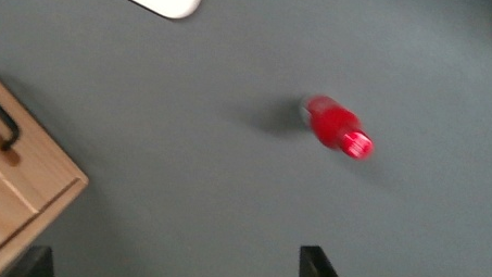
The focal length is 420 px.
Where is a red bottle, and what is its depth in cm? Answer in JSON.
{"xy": [337, 126], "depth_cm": 46.4}
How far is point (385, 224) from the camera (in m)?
0.63
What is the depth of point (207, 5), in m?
0.59
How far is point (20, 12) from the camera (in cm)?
60.2
